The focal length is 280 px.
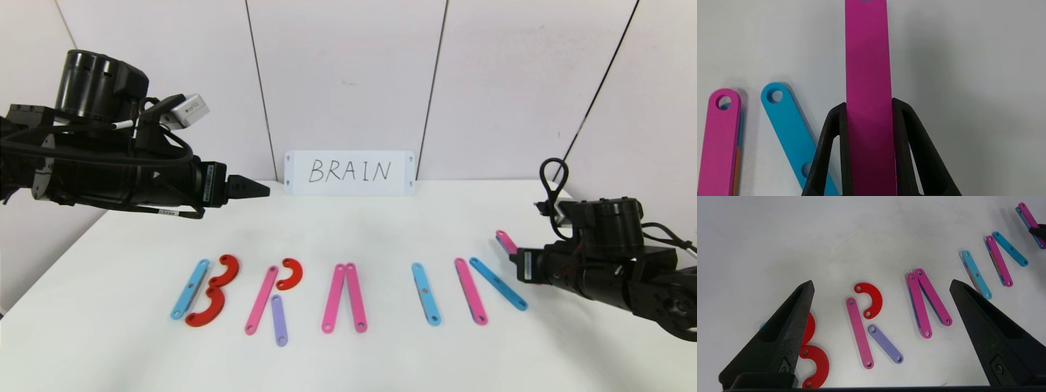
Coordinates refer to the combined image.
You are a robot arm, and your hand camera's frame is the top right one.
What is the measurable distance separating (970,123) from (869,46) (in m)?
0.080

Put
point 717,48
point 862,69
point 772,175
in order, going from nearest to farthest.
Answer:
point 862,69, point 772,175, point 717,48

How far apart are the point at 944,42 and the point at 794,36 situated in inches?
3.79

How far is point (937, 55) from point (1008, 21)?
0.050 m

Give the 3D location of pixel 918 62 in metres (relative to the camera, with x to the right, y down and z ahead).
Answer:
(0.029, -0.022, 0.179)

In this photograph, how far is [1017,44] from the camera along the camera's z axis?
18.3 centimetres

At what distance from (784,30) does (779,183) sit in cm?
9.9

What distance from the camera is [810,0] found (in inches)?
7.45

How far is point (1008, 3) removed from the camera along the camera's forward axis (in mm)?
190

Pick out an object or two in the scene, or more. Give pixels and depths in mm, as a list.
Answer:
- pink bar (871, 107): 126 mm

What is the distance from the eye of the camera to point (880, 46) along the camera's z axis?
0.133 metres

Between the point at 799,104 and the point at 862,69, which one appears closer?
the point at 862,69

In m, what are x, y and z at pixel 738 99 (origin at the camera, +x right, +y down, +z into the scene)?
(-0.080, 0.001, 0.161)

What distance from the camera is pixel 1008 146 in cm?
16.6

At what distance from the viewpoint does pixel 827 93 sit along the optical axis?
17.3 cm

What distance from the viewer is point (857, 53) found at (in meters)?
0.132

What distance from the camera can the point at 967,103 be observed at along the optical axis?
173mm

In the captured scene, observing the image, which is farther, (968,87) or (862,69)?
(968,87)
